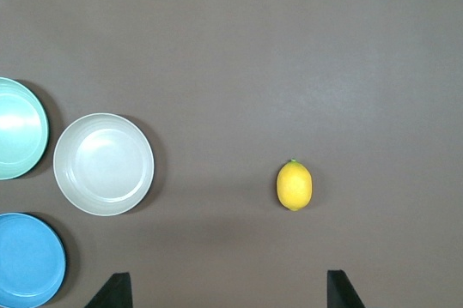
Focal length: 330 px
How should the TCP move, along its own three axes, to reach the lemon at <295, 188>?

right: 8.9 cm; down: 4.6 cm; forward: 40.8 cm

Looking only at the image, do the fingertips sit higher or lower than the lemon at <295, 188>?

lower

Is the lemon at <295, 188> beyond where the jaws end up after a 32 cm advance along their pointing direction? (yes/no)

yes

